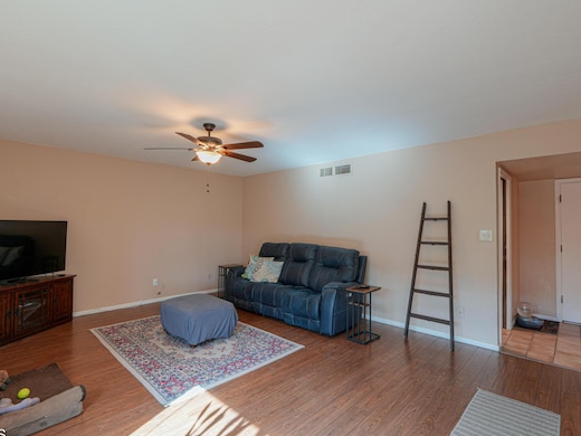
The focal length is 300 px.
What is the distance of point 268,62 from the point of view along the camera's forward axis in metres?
2.04

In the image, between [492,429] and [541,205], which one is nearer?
[492,429]

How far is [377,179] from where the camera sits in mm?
4471

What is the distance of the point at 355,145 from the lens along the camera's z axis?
4106 mm

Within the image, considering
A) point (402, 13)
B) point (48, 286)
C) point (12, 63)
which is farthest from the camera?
point (48, 286)

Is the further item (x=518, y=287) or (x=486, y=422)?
(x=518, y=287)

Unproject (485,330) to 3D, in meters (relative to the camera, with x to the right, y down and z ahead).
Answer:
(2.23, 1.29, 3.54)

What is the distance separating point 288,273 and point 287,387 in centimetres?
229

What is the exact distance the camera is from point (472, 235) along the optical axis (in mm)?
3671

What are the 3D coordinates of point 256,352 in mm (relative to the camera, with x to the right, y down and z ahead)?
(-372, 1452, 3264)

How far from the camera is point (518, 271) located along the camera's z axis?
4.89 m

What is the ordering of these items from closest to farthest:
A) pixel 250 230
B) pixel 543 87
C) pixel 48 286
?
1. pixel 543 87
2. pixel 48 286
3. pixel 250 230

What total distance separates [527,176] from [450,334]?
105 inches

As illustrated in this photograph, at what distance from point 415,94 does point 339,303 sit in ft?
8.18

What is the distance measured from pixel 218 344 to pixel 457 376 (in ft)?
8.03

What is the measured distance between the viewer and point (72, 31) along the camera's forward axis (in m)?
1.73

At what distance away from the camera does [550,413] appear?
2.32 meters

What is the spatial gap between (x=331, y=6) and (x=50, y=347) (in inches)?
164

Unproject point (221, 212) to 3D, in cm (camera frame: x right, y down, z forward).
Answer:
(-144, -10, 630)

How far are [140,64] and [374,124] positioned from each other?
7.50 ft

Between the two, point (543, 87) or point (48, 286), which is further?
point (48, 286)

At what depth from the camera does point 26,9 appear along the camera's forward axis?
1.55m

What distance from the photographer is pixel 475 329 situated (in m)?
3.61
